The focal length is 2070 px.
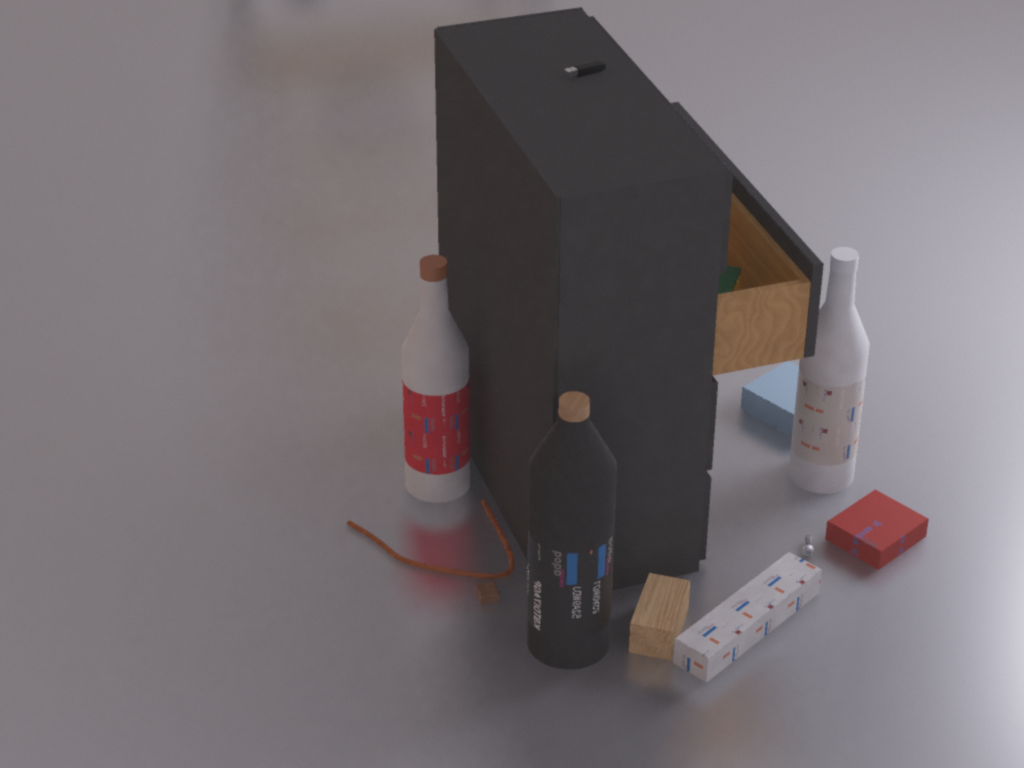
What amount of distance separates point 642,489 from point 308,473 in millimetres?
448

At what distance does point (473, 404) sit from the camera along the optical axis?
241.2 centimetres

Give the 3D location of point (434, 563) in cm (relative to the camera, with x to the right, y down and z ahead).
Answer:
(-8.6, 19.9, 230.4)

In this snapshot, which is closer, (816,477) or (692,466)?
(692,466)

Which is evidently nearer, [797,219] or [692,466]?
[692,466]

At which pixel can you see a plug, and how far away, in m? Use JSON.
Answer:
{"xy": [586, 68], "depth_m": 2.179}

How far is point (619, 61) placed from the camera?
2215mm

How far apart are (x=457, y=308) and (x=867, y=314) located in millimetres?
627

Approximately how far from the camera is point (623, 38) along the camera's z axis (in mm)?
3443

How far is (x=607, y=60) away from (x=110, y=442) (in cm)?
76.9

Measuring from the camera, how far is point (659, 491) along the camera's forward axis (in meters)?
2.210

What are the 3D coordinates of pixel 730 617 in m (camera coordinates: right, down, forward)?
(0.229, 0.245, 2.176)

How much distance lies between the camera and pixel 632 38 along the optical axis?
344.4 centimetres

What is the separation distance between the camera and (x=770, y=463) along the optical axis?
96.87 inches

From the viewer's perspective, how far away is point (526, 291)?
2121 mm

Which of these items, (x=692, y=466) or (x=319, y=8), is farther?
(x=319, y=8)

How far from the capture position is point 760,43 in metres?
3.429

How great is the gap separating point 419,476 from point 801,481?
17.52 inches
